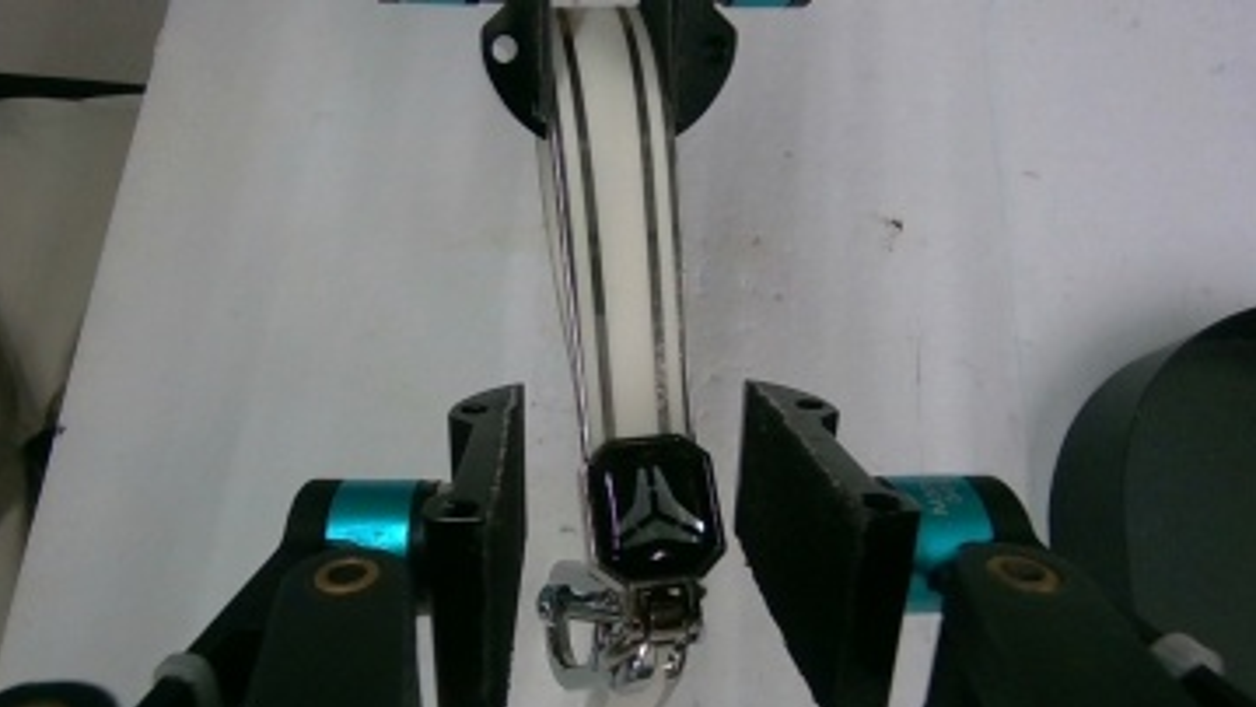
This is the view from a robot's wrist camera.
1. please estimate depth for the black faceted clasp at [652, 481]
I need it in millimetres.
93
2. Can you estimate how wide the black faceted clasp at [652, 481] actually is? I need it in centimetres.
1.5
